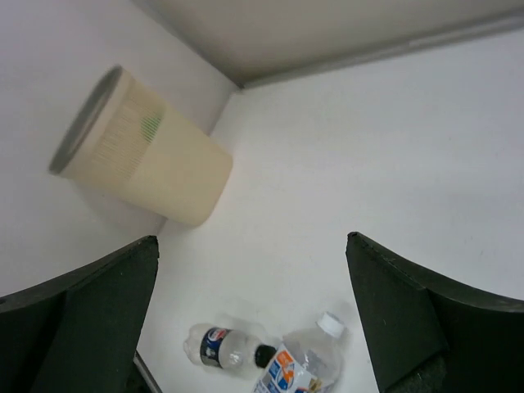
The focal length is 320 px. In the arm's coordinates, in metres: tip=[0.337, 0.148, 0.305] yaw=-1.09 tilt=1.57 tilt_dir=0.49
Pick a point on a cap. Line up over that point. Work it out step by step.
Cap: at (330, 323)
Spot straight below the gripper: (448, 356)
Error right in the image ≈ -0.104 m
Error up in the image ≈ 0.045 m
Image right, in the arm's axes = (cos(yaw), sin(yaw)) = (cos(-1.09), sin(-1.09)) = (0.462, -0.887)
Image up, in the arm's axes = (-sin(yaw), cos(yaw)) = (0.887, 0.462)
Move = error right · image right + error up · image up = -0.104 · (0.462, -0.887) + 0.045 · (0.887, 0.462) = (-0.008, 0.113) m
Goal = tip + move = (0.337, 0.148) + (-0.008, 0.113) = (0.329, 0.261) m
Distance to move = √((-0.008)² + 0.113²) = 0.113 m
Lined up before moving (within 0.02 m)? 0.113 ≥ 0.02, so no
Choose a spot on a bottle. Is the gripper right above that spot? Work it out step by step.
Bottle: at (233, 351)
Spot straight below the gripper: (448, 356)
Error right in the image ≈ -0.261 m
Error up in the image ≈ 0.042 m
Image right, in the arm's axes = (cos(yaw), sin(yaw)) = (cos(-1.09), sin(-1.09)) = (0.462, -0.887)
Image up, in the arm's axes = (-sin(yaw), cos(yaw)) = (0.887, 0.462)
Move = error right · image right + error up · image up = -0.261 · (0.462, -0.887) + 0.042 · (0.887, 0.462) = (-0.083, 0.251) m
Goal = tip + move = (0.337, 0.148) + (-0.083, 0.251) = (0.254, 0.399) m
Distance to move = √((-0.083)² + 0.251²) = 0.264 m
Lined up (within 0.02 m)? 0.264 ≥ 0.02, so no
